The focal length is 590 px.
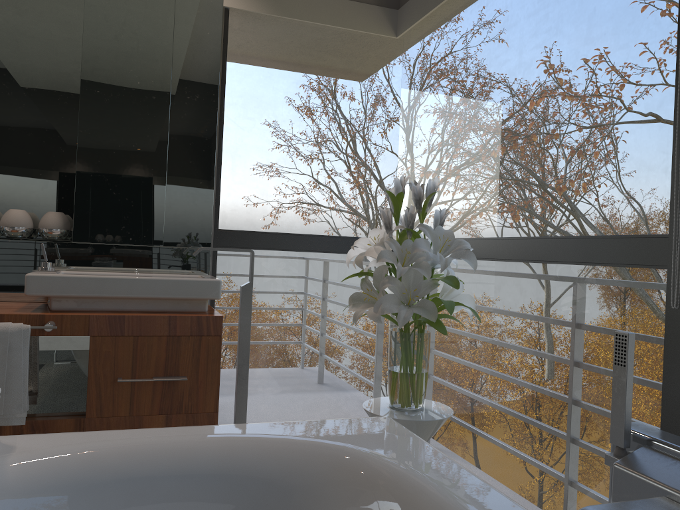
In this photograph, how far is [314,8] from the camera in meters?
3.05

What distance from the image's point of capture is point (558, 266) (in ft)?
12.1

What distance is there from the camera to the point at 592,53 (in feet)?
12.4

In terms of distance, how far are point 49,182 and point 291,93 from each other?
10.8 feet

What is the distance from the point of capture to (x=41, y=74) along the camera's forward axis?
2828 millimetres

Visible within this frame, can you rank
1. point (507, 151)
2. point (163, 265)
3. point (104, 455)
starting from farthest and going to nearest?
1. point (507, 151)
2. point (163, 265)
3. point (104, 455)

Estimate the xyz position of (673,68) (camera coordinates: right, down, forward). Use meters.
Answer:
(1.88, -1.02, 3.33)

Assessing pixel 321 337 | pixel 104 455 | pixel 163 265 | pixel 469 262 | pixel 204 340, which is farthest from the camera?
pixel 321 337

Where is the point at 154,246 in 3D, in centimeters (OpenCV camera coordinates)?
(-88, -1, 278)

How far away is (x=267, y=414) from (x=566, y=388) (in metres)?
46.9

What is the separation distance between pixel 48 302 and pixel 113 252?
37cm

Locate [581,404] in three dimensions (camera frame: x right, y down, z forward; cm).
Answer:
(205, 132, 499)

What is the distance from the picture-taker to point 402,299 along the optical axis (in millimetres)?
1908

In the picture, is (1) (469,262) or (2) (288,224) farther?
(2) (288,224)

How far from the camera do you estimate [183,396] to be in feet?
7.86

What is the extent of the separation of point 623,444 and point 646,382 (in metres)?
4.07

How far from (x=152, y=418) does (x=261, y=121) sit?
3.71 meters

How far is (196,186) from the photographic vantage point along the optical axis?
2.86m

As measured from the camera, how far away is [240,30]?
850cm

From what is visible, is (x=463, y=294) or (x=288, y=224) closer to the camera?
(x=463, y=294)

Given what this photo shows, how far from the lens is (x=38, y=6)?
2821mm

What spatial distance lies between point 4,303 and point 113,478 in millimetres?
1500

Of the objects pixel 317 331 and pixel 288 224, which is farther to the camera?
pixel 317 331
